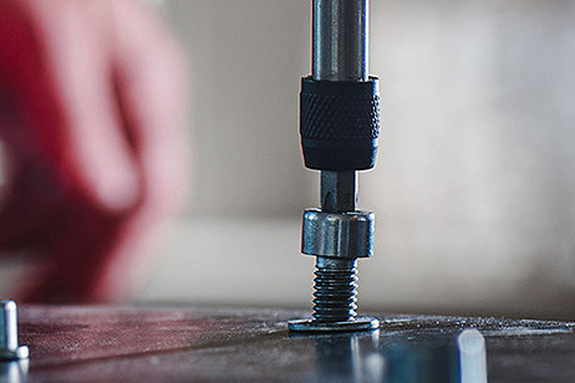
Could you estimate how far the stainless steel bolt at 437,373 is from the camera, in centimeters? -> That's 39.4 cm.
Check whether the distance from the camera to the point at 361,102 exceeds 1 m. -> No
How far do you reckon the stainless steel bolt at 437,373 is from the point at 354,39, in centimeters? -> Just about 9.6 cm.
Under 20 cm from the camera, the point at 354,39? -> No
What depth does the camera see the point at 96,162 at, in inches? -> 32.8 in from the camera.
